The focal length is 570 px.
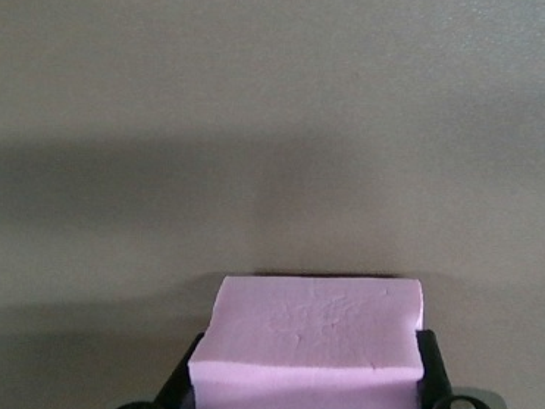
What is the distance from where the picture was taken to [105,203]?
202 millimetres

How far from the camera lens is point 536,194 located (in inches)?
7.08

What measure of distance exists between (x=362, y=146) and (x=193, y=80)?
0.059m

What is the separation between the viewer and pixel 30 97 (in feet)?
0.649

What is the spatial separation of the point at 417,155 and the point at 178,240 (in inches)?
3.37

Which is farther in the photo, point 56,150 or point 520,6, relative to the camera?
point 56,150

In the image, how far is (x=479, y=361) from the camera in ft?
0.644

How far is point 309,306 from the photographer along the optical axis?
14.5 cm

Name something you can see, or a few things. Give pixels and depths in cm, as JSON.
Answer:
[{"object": "pink block", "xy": [304, 383], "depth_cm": 12.3}]

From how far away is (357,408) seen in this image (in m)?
0.123

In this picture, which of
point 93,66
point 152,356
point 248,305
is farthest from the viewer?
point 152,356

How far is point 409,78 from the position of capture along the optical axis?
17.7 centimetres

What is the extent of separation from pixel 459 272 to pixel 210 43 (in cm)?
11.2

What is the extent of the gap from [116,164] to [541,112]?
14.2cm

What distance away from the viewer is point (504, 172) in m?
0.180

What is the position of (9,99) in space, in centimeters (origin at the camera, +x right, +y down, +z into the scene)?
(-8.7, -3.5, 19.9)

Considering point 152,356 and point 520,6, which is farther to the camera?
point 152,356

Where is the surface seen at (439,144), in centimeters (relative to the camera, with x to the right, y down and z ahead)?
(5.5, -1.9, 18.1)
